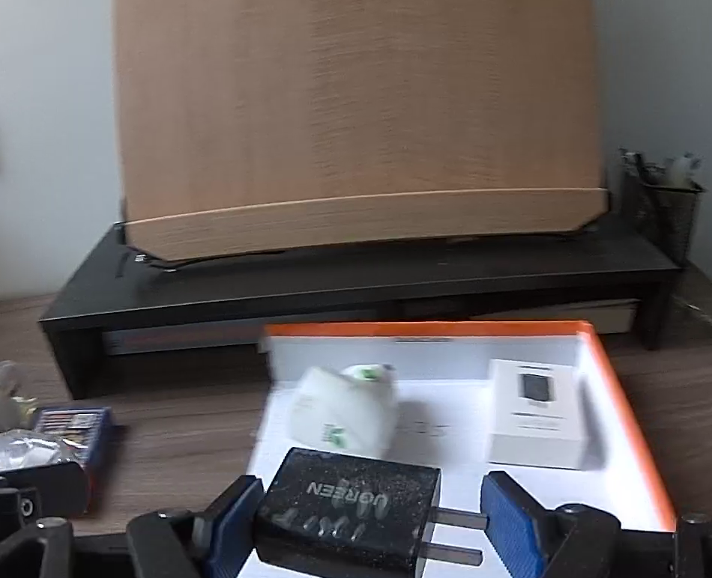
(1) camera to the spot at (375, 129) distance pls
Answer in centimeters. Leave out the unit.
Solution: 41.2
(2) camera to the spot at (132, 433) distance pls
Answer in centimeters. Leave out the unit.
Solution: 36.7
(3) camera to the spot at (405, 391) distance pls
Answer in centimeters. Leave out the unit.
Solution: 38.3
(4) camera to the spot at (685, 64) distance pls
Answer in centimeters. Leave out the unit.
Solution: 51.3
